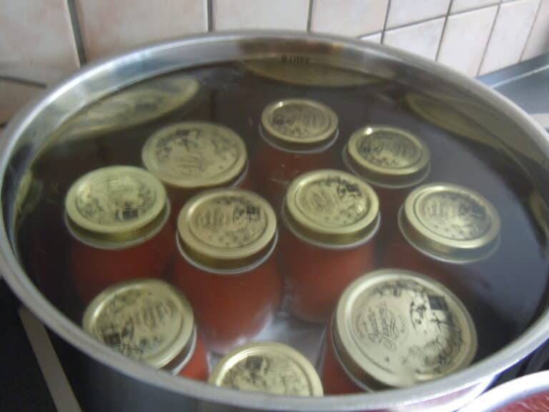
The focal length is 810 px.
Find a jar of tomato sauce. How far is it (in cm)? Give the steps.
Position in the image: (229, 265)
Edges: (223, 189), (231, 347)
Span in the image = sqrt((231 - 223)**2 + (347 - 189)**2) = 158 px
Actual span ~ 11.2 cm
Depth = focal length * actual span / span in the image = 810 * 11.2 / 158 = 57.4 cm
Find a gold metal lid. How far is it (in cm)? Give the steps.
Position in the image: (401, 329)
Edges: (334, 323), (475, 337)
Span in the image = sqrt((475 - 334)**2 + (337 - 323)**2) = 142 px
Actual span ~ 9.3 cm
Depth = focal length * actual span / span in the image = 810 * 9.3 / 142 = 53.0 cm
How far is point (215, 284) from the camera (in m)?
0.559
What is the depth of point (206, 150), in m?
0.637
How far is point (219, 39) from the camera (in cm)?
62.1
